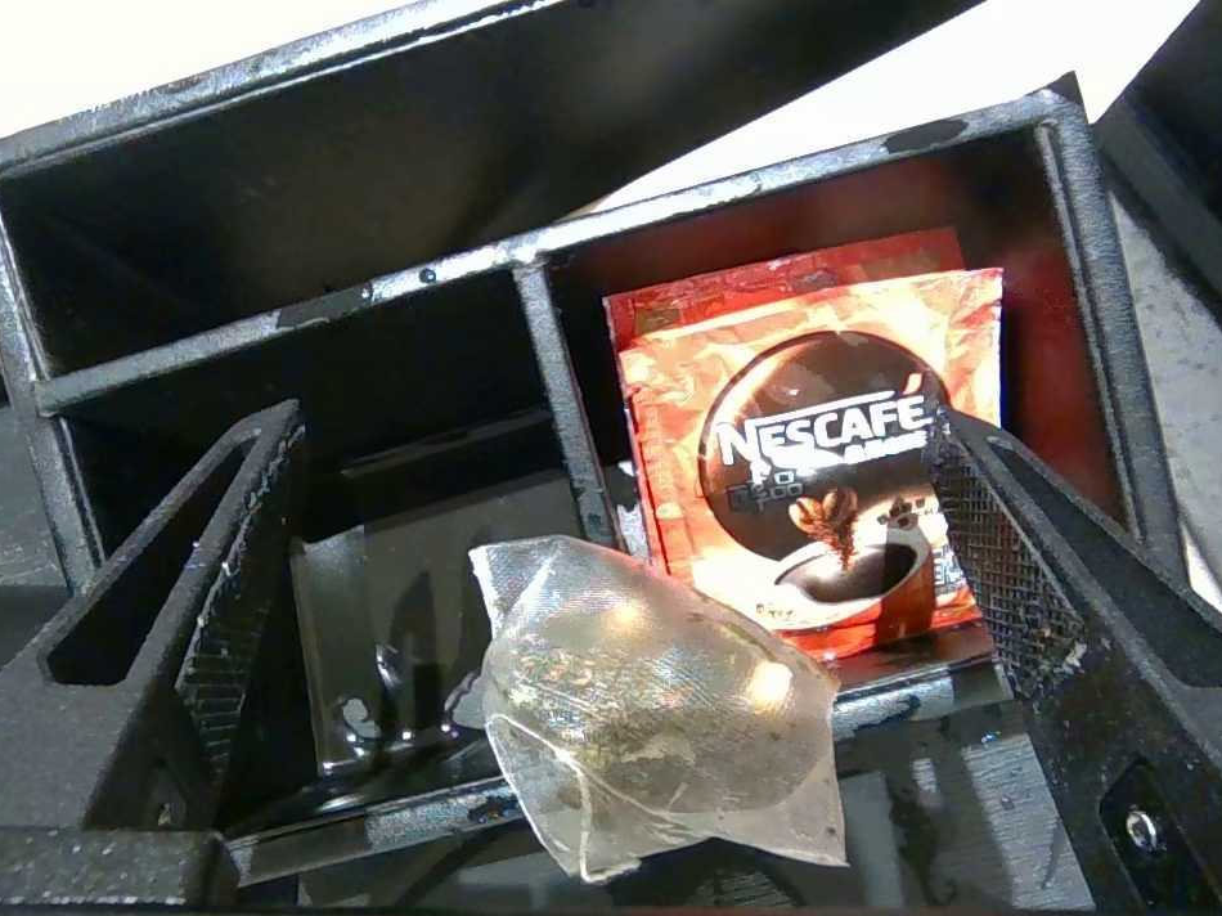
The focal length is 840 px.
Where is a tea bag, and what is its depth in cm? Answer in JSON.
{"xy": [655, 705], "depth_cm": 10.2}
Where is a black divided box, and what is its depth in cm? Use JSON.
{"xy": [266, 239], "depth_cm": 15.3}
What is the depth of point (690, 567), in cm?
15.0
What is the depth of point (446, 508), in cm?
18.7
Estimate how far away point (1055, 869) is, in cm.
16.6
